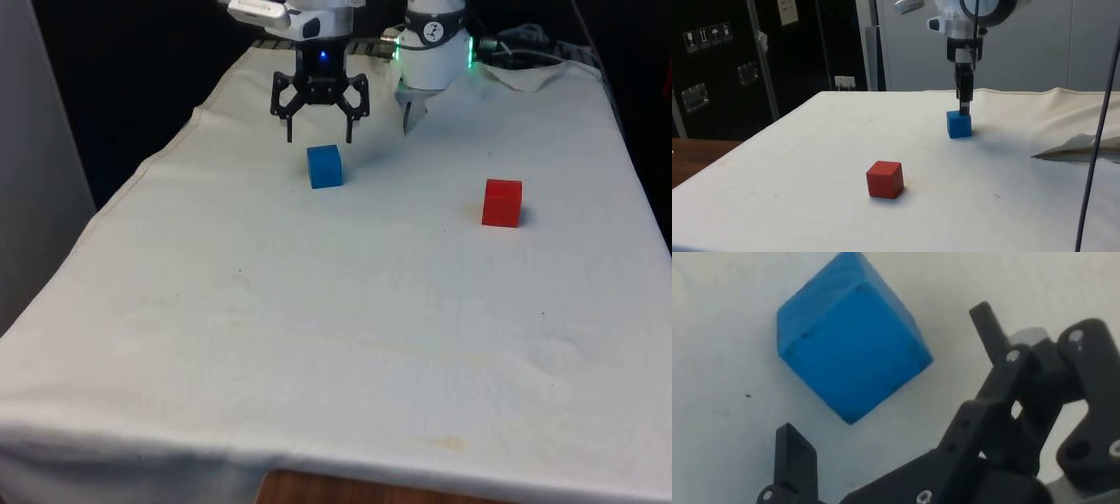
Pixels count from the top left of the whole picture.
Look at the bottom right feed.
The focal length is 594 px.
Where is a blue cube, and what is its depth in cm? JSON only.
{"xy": [853, 332], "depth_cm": 24.9}
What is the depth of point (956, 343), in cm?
30.9
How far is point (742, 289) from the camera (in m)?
0.286
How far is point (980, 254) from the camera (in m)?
0.283
